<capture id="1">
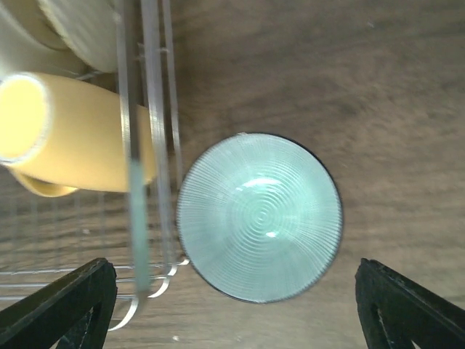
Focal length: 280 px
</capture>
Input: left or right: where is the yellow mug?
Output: Left
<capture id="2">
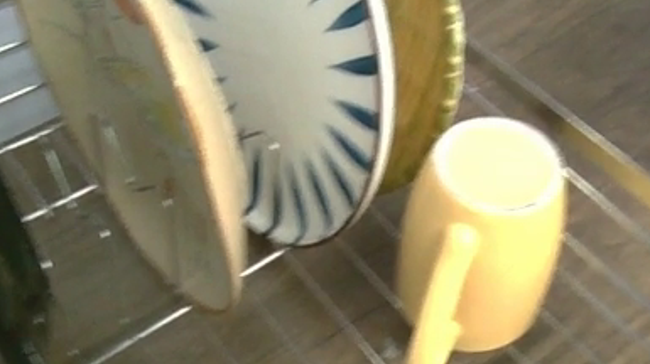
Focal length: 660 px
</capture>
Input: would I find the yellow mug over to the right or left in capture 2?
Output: Right
